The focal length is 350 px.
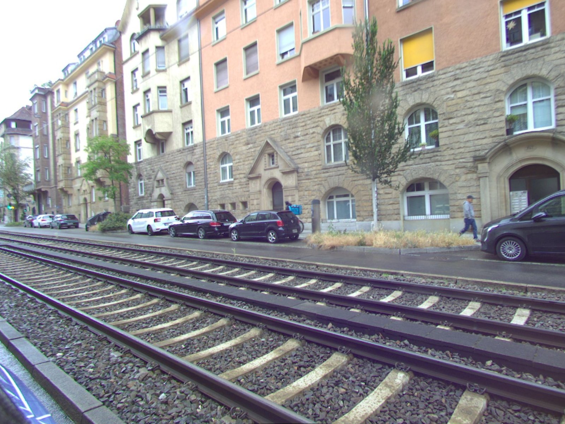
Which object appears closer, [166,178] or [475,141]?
[475,141]

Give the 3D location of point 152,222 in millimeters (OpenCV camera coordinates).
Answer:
(-8093, 637, 22245)

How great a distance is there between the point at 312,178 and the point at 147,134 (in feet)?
58.8

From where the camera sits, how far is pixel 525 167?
43.5ft

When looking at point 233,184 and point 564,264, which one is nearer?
point 564,264

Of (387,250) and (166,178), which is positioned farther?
(166,178)

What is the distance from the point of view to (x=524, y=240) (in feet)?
29.6

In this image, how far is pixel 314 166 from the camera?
1947 cm

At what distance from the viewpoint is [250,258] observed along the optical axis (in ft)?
34.1

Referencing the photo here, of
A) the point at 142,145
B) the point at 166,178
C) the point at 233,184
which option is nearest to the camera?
the point at 233,184

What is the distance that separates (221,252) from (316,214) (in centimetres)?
550

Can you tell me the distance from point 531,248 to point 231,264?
26.1ft

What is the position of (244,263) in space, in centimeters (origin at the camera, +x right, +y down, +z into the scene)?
(-110, 144, 1029)

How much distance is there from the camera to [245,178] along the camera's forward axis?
23.2 metres

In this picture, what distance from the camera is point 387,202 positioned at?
16.6 metres

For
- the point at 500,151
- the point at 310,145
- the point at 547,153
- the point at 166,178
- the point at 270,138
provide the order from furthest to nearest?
the point at 166,178 > the point at 270,138 > the point at 310,145 > the point at 500,151 > the point at 547,153

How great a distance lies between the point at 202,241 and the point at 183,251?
5.81 m

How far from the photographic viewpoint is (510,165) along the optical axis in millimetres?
13154

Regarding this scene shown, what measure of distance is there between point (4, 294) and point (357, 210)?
46.4ft

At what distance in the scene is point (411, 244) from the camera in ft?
37.3

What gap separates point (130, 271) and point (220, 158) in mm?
17271

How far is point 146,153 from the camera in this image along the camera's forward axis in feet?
107

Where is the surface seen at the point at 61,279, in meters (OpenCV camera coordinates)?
(-5.58, 1.66, 9.11)
